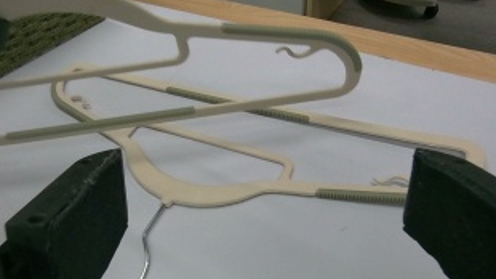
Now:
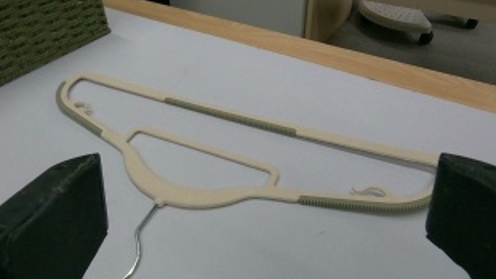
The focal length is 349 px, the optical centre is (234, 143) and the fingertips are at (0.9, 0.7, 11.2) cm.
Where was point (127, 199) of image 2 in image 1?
[132, 199]
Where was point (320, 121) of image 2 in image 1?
[334, 105]
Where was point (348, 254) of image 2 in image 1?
[373, 251]
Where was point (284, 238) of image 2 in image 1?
[302, 235]
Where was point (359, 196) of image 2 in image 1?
[381, 187]
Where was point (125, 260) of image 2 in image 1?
[134, 267]
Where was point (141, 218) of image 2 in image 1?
[148, 220]
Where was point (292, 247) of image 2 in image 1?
[312, 246]
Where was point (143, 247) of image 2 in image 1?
[152, 252]
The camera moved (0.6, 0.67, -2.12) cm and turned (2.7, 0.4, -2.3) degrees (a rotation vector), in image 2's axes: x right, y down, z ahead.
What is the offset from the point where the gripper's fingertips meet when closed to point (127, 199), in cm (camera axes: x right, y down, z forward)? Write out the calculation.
Match in image 1: (132, 199)
Lens distortion: small
With the camera's turn undone = (132, 199) rotated by (-2.7, -0.4, 2.3) degrees = (126, 212)
Disparity in y = 212 - 199 = 13 px
Pixels from centre = 212 - 143 = 69 px
Depth = (focal length * move down - pixels from centre * move ahead) / disparity = (349 * 0.67 - 69 * (-2.12)) / 13 = (233.83 - (-146.28)) / 13 = 380.11 / 13 = 29.2 cm
Right of the camera = (x - centre x) * depth / focal length = (127 - 234) * 29.2 / 349 = -9.0 cm
Down from the camera = (y - centre y) * depth / focal length = (199 - 143) * 29.2 / 349 = 4.7 cm
Offset = (right, down, depth) - fingertips = (-9.0, 4.7, 29.2) - (0.9, 0.7, 11.2) = (-9.9, 4.0, 18.0) cm
Between the fingers? no
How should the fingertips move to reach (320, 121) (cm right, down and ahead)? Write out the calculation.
Match in image 1: (334, 105)
Lens distortion: small
With the camera's turn undone = (334, 105) rotated by (-2.7, -0.4, 2.3) degrees = (332, 126)
Disparity in x = 332 - 320 = 12 px
Pixels from centre = 332 - 234 = 98 px
Depth = (focal length * move right - pixels from centre * move ahead) / disparity = (349 * 0.6 - 98 * (-2.12)) / 12 = (209.4 - (-207.76)) / 12 = 417.16 / 12 = 34.8 cm
Right of the camera = (x - centre x) * depth / focal length = (320 - 234) * 34.8 / 349 = 8.6 cm
Down from the camera = (y - centre y) * depth / focal length = (121 - 143) * 34.8 / 349 = -2.2 cm
Offset = (right, down, depth) - fingertips = (8.6, -2.2, 34.8) - (0.9, 0.7, 11.2) = (7.7, -2.9, 23.6) cm
Between the fingers? no
